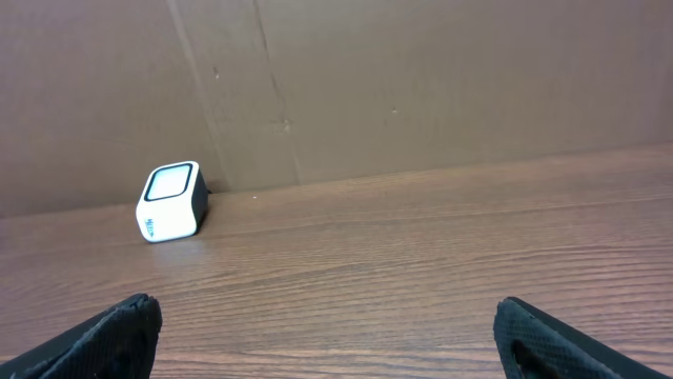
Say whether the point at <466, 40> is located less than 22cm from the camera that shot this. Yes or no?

No

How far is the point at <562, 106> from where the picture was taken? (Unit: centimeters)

Roughly 54.5cm

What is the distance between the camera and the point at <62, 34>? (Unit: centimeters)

Roughly 59.9cm

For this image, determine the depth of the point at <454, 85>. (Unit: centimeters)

Roughly 55.3cm

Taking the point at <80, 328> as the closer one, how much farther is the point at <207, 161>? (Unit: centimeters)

Roughly 60.0cm

